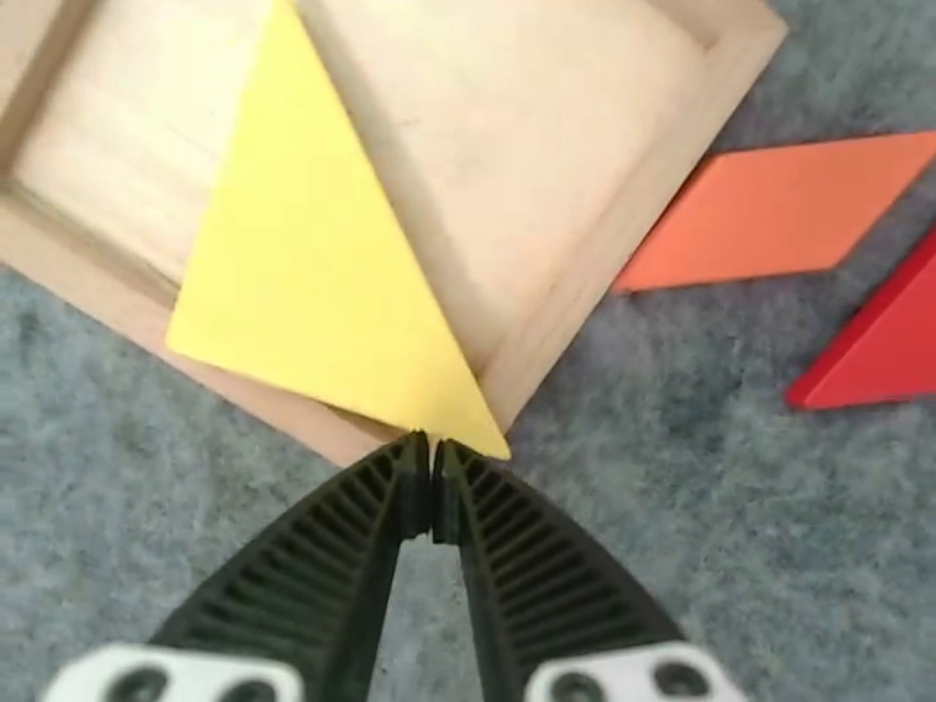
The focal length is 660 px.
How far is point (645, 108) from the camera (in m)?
0.13
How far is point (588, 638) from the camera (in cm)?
8.0
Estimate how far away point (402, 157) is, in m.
0.13
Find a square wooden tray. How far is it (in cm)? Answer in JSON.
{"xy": [629, 205], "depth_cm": 13.0}
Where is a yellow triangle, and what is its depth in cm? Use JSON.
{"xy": [315, 280], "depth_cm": 12.5}
